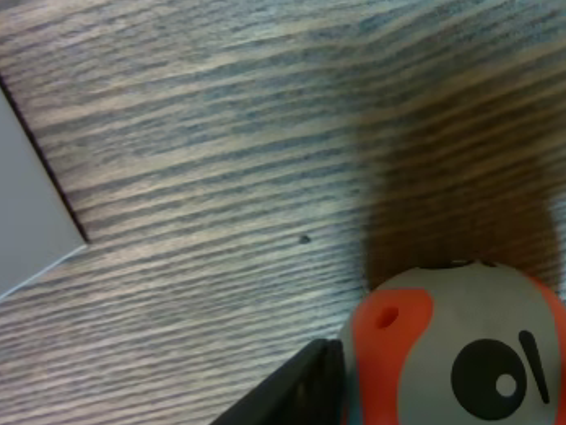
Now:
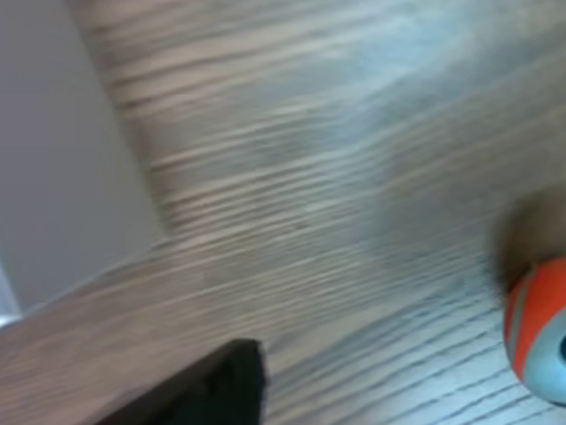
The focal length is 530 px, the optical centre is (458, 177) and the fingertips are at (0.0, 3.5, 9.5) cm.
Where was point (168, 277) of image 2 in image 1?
[89, 308]
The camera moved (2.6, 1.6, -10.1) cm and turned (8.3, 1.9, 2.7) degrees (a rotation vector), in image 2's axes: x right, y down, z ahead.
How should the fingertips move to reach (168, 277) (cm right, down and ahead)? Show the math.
Match in image 1: (89, 308)
Lens distortion: small
With the camera's turn undone = (89, 308) rotated by (-8.3, -1.9, -2.7) degrees = (51, 417)
Parallax in y = 417 - 277 = 140 px
Pixels from centre = 417 - 177 = 240 px
Depth = (focal length · move down - pixels from centre · move ahead) / parallax = (530 · 1.6 - 240 · (-10.1)) / 140 = (848 - (-2424)) / 140 = 3272 / 140 = 23.4 cm
Right of the camera ≈ -13.0 cm
Down from the camera ≈ 4.5 cm
Offset = (right, down, depth) - fingertips = (-13.0, 4.5, 23.4) - (0.0, 3.5, 9.5) = (-13.0, 1.0, 13.9) cm
Between the fingers? no
